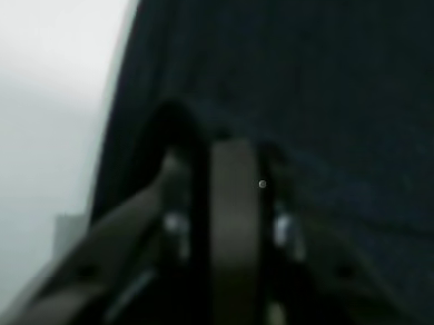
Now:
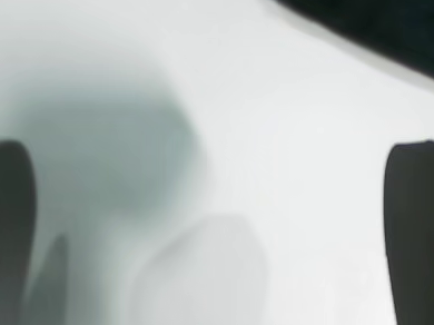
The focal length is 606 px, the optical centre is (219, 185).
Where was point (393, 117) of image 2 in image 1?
out of view
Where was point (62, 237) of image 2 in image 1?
out of view
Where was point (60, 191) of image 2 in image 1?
out of view
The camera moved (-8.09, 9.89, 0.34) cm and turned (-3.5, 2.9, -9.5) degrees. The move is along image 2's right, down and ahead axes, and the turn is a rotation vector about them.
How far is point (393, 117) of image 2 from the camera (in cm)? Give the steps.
In image 1: out of view, so can't triangulate
Depth ≈ 16.9 cm
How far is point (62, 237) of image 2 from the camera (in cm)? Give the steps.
In image 1: out of view, so can't triangulate
Depth ≈ 15.3 cm
